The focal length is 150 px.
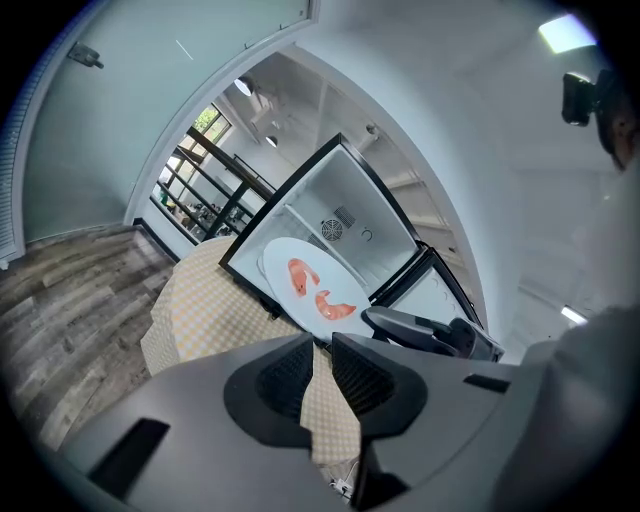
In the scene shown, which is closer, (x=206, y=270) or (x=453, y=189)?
(x=206, y=270)

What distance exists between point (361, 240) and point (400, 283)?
10.34 inches

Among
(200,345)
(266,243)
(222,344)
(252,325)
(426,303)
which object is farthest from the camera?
(266,243)

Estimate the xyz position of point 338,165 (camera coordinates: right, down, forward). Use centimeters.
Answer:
(4.8, -25.7, 38.5)

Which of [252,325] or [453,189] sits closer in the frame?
[252,325]

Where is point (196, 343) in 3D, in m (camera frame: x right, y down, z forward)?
(-0.232, 0.161, 0.209)

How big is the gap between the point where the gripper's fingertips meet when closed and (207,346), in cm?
27.7

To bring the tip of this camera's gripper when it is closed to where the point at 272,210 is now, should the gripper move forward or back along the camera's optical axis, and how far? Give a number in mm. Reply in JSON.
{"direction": "forward", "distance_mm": 236}

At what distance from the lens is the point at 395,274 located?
436 mm

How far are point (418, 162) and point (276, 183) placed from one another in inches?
171.78

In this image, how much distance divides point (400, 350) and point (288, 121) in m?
5.405

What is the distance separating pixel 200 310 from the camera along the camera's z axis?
0.879ft

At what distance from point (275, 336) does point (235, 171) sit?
3.835 ft

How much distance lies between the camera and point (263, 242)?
1.849 ft

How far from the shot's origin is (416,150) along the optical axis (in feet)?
3.436

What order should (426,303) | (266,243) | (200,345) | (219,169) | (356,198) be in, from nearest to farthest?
1. (200,345)
2. (426,303)
3. (356,198)
4. (266,243)
5. (219,169)

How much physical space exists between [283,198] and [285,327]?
37.5 cm

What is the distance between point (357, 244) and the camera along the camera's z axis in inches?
24.35

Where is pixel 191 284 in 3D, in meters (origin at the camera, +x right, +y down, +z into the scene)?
(-0.311, 0.066, 0.293)

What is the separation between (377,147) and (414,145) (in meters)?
2.573

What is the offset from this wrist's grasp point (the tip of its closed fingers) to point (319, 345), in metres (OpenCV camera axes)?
(-0.015, 0.252, 0.365)

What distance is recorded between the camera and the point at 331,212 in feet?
1.858

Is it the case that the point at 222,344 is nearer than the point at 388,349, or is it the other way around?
the point at 388,349

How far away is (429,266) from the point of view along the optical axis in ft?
1.256

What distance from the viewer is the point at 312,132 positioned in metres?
3.608

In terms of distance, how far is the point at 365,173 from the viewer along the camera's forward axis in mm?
342

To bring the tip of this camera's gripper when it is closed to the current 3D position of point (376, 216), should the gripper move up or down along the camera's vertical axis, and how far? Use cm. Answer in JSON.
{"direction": "up", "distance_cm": 19.0}
